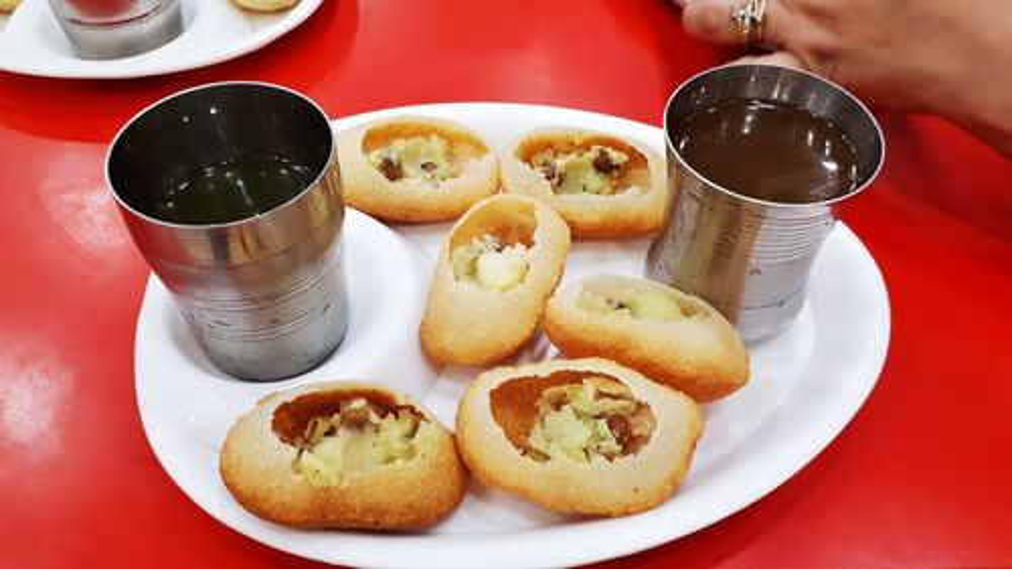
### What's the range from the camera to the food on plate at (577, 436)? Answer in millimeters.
389 mm

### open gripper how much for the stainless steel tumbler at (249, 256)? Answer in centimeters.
6.3 cm

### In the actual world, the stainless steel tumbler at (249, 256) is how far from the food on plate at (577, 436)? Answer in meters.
0.109 m

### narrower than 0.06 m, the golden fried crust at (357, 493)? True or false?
true

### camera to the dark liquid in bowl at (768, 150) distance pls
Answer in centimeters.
42.9 cm

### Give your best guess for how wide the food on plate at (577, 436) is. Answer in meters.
0.046 m

